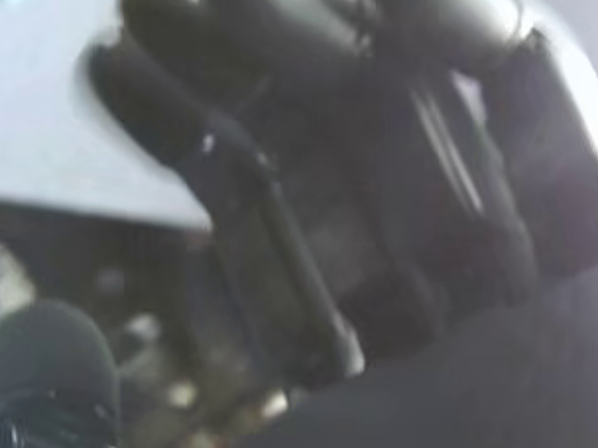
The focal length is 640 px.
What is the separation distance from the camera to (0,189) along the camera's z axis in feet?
1.453

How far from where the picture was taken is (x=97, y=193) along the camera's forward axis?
511 millimetres

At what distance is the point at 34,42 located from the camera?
34.6cm

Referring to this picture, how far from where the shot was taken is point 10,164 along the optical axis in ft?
1.396
